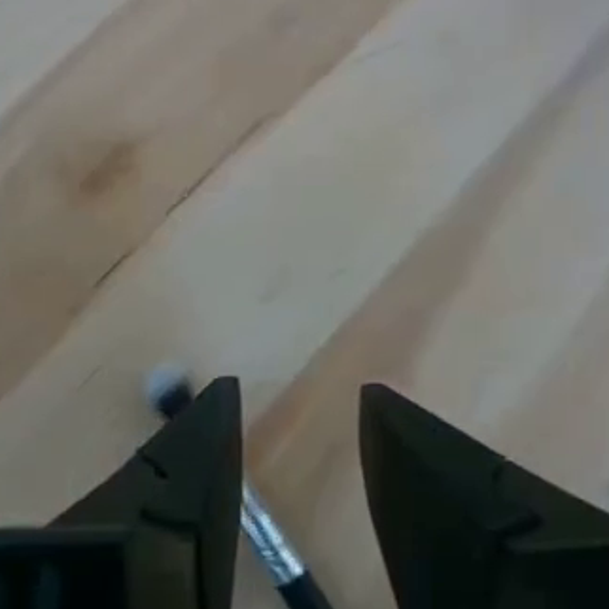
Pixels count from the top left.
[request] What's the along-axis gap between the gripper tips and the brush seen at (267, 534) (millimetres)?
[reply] 14 mm more.
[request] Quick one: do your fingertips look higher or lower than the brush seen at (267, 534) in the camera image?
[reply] In the camera image, the fingertips appear higher than the brush seen at (267, 534).
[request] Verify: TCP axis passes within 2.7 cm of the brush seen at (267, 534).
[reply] Nope
